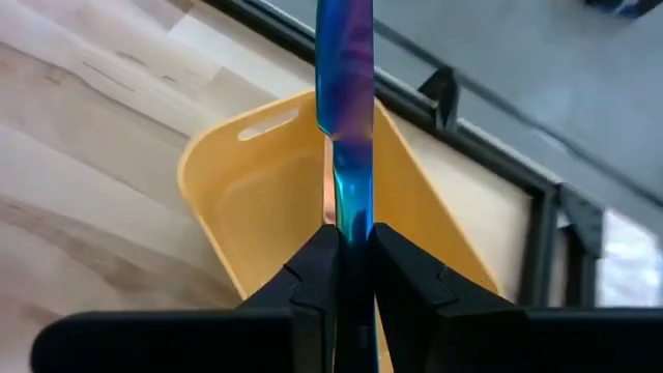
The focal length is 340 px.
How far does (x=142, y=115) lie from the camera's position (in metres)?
0.267

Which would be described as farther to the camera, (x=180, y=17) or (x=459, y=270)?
(x=180, y=17)

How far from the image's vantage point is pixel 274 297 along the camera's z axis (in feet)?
0.206

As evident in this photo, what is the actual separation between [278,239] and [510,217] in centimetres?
24.9

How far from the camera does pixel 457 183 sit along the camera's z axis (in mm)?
348

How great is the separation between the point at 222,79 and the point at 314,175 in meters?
0.119

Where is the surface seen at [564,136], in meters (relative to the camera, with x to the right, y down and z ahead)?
(1.234, -0.270, 1.776)

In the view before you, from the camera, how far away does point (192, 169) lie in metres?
0.197

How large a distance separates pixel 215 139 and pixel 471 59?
1.850 m

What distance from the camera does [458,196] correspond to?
34.4 cm

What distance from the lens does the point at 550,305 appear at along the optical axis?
32.2 cm

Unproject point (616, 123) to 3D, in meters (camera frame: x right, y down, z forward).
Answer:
(1.676, -0.372, 1.962)

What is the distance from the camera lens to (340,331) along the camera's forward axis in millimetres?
95

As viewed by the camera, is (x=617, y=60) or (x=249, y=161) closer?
(x=249, y=161)

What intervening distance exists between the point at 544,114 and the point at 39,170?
6.832 ft

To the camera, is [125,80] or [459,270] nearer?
[459,270]

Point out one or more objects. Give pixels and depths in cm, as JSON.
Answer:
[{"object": "orange tub", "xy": [276, 211], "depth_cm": 27.2}, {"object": "thin blue-purple stick", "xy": [347, 104], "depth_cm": 9.8}]

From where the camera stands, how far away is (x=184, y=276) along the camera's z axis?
0.785 feet
